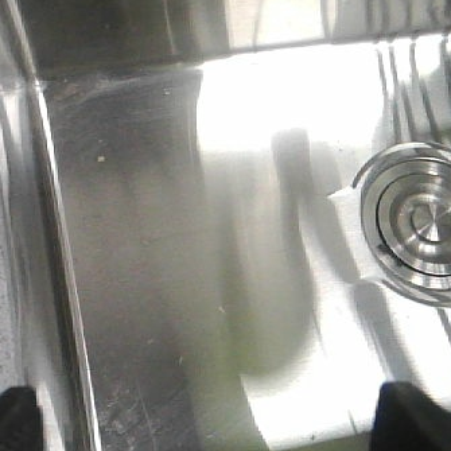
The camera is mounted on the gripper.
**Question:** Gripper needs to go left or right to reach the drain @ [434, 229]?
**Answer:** I'm going with right.

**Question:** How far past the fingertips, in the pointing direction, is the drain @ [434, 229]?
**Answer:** Approx. 381 millimetres.

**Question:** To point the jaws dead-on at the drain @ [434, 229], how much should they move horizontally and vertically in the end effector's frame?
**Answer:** Move 181 millimetres to the right and 94 millimetres down.

